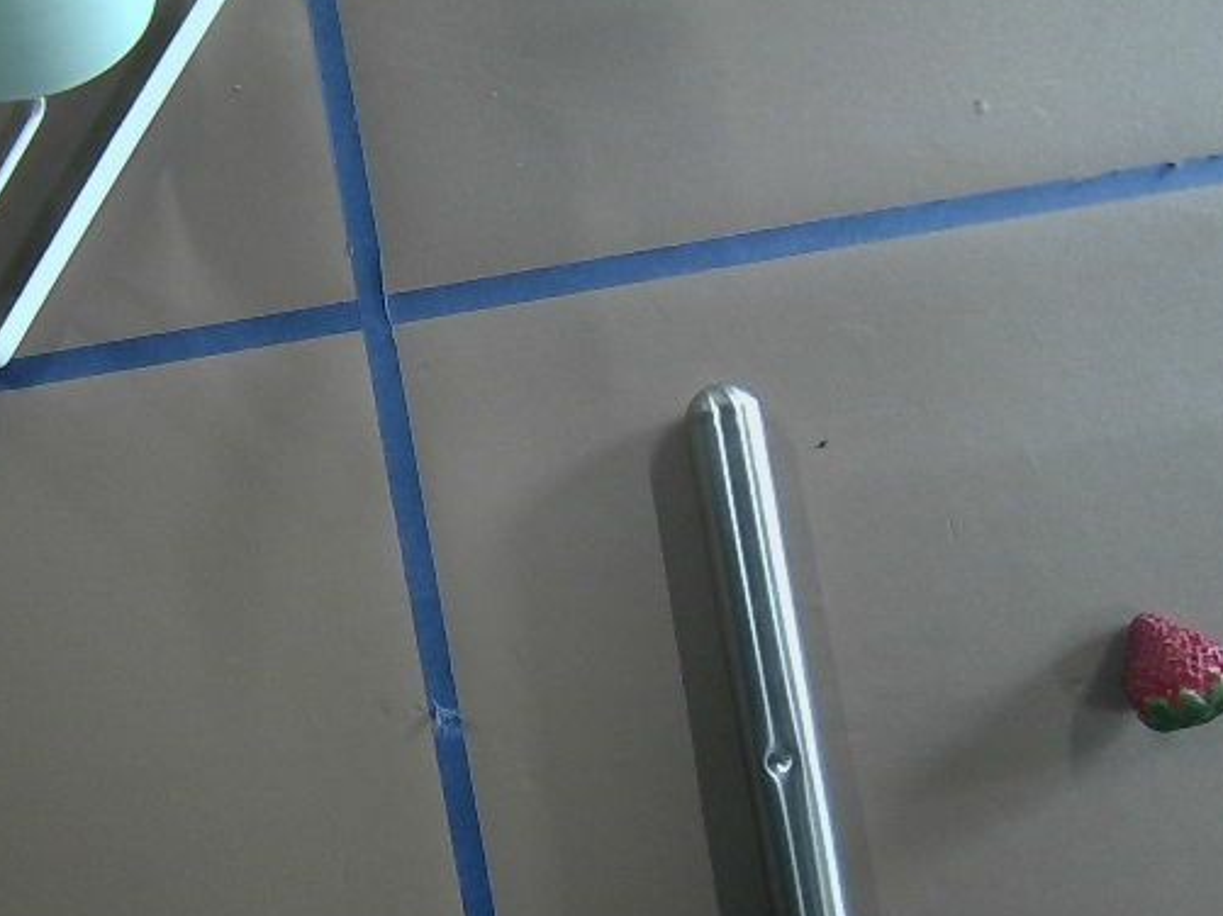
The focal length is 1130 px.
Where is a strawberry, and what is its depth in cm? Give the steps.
Pixel: (1185, 676)
Endpoints: (1175, 728), (1189, 629)
Apparent span = √((1189 - 1175)² + (728 - 629)²) = 100 px
Physical span ≈ 3.1 cm
Depth = focal length · physical span / apparent span = 1130 · 3.1 / 100 = 35.0 cm
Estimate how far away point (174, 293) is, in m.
0.366
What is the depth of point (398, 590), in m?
0.367
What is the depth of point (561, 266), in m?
0.368
